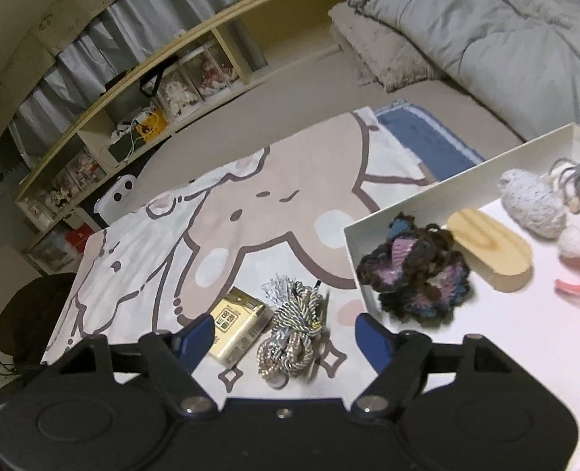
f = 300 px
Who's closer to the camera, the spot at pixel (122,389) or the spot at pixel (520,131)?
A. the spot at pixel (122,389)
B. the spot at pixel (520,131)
A

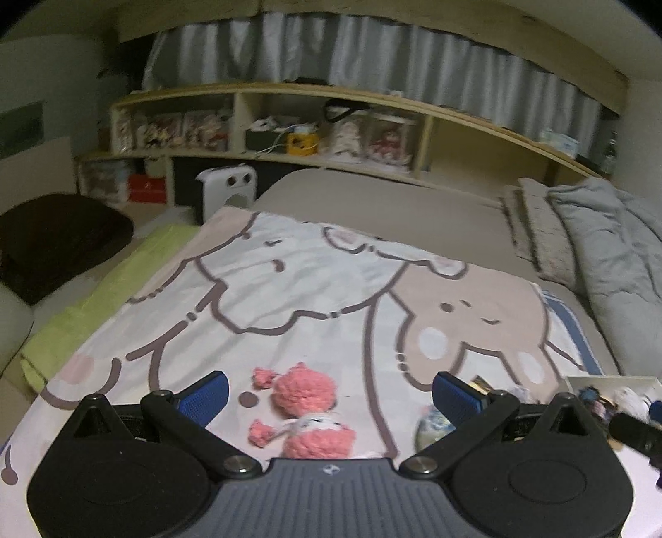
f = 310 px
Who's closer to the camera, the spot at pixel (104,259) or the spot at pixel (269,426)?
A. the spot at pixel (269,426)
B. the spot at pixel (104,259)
A

